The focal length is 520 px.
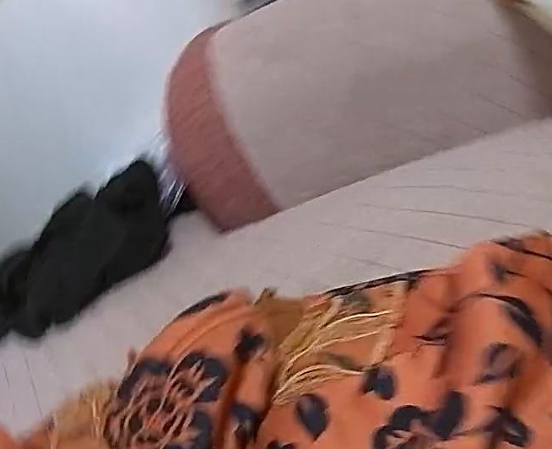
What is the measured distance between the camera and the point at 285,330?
29.2cm

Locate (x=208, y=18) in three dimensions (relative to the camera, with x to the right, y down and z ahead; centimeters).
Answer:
(-11.3, -34.9, 80.5)

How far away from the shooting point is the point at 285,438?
0.709ft

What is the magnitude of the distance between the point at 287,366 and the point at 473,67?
390 mm

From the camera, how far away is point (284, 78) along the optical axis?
0.552 meters

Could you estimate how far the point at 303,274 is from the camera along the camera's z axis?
382 millimetres

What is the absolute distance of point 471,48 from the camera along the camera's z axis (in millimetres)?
489

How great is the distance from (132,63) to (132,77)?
0.084ft

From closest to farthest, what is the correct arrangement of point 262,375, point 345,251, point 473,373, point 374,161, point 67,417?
1. point 473,373
2. point 262,375
3. point 67,417
4. point 345,251
5. point 374,161

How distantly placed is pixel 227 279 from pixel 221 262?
0.039 meters

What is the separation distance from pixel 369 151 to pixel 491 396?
0.402 meters

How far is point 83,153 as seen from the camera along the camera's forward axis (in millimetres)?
943

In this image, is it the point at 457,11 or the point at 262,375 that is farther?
the point at 457,11

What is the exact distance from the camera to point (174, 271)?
504 millimetres

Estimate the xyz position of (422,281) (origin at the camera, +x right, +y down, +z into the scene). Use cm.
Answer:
(8.2, 3.0, 28.0)

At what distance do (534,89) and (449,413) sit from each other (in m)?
0.425

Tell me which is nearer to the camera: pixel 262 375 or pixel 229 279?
pixel 262 375

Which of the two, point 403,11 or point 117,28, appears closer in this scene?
point 403,11

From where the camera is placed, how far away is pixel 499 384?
0.172 metres

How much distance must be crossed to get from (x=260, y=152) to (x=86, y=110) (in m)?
0.486

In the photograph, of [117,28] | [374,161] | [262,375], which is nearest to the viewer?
[262,375]

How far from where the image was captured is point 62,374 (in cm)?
42.9

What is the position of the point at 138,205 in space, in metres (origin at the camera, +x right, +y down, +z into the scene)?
(-0.156, -0.028, 0.584)
